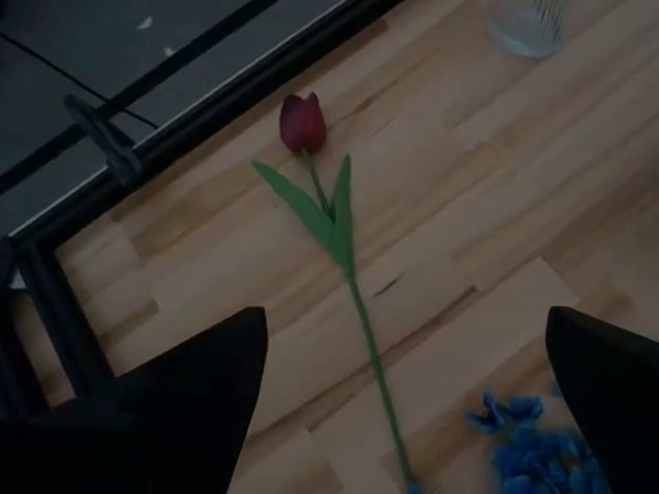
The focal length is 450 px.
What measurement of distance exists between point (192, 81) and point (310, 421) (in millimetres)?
1463

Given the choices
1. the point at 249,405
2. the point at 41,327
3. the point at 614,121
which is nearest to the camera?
the point at 249,405

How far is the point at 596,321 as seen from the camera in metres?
0.09

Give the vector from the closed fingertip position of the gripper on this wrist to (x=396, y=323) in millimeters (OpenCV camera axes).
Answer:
(28, 35, 208)

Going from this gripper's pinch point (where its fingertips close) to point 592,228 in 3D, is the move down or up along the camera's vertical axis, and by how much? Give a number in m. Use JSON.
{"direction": "up", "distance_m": 0.034}

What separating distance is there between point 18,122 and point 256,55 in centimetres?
86.9

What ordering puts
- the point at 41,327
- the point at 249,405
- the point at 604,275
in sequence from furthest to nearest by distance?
the point at 41,327, the point at 604,275, the point at 249,405

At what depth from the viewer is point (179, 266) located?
367mm

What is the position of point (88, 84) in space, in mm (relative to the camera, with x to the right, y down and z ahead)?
(-836, -567, 1623)

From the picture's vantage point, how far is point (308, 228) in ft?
1.15

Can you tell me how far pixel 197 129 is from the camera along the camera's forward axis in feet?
1.28

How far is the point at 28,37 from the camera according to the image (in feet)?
5.76

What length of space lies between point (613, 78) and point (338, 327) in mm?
293

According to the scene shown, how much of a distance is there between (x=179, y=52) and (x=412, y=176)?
1497 millimetres

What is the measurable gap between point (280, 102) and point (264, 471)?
29.3cm

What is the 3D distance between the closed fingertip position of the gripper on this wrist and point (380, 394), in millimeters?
213

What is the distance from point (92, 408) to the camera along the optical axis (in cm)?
6.1

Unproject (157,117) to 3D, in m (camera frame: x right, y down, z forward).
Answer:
(-0.563, -0.427, 1.515)

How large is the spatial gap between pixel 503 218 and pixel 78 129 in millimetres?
1621

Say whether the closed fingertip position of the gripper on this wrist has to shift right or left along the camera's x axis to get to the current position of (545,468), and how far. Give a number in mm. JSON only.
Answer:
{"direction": "right", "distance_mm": 104}

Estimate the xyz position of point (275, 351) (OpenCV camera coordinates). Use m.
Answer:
(-0.039, 0.077, 0.329)

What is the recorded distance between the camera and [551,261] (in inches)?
12.00

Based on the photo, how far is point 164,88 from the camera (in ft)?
5.07

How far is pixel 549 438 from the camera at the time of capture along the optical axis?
0.833ft

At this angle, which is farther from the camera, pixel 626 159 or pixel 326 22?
pixel 326 22

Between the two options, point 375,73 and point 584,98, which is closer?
point 584,98

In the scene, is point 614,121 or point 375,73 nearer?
point 614,121
